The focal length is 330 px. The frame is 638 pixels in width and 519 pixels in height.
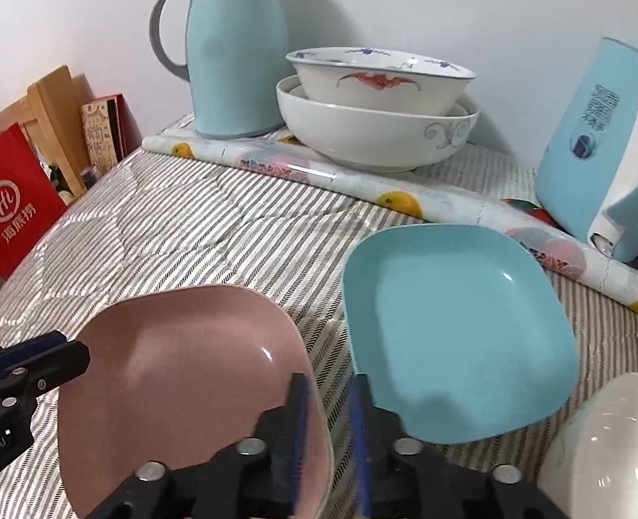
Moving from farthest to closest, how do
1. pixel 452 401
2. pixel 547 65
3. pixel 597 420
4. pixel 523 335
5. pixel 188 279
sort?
1. pixel 547 65
2. pixel 188 279
3. pixel 523 335
4. pixel 452 401
5. pixel 597 420

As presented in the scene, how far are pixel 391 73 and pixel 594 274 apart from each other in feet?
0.734

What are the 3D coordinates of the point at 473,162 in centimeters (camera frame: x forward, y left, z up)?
(33.3, -17.4, 11.5)

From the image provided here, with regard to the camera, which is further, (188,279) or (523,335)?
(188,279)

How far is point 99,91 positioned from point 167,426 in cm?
80.5

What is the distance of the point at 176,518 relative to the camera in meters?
0.056

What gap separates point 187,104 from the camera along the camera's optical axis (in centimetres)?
53.4

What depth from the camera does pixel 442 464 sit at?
6.3 cm

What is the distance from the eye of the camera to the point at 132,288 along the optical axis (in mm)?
231

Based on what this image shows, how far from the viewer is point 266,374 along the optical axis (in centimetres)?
16.8

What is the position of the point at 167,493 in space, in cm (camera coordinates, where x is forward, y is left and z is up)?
(5.6, 3.7, -5.3)

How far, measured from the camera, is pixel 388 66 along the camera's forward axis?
0.338 m

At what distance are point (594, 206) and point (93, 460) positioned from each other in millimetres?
403

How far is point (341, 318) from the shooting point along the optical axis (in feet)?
0.672

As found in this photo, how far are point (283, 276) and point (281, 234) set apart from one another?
42 mm

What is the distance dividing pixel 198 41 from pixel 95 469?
0.394 meters

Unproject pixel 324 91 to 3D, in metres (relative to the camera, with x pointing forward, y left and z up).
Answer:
(0.249, -0.003, 0.141)

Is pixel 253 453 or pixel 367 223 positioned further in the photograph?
pixel 367 223

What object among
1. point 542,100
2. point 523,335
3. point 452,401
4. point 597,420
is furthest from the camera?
point 542,100

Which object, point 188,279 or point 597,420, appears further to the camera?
point 188,279

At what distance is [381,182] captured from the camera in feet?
0.860

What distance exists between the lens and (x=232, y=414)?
0.155m

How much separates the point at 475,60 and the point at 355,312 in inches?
13.26
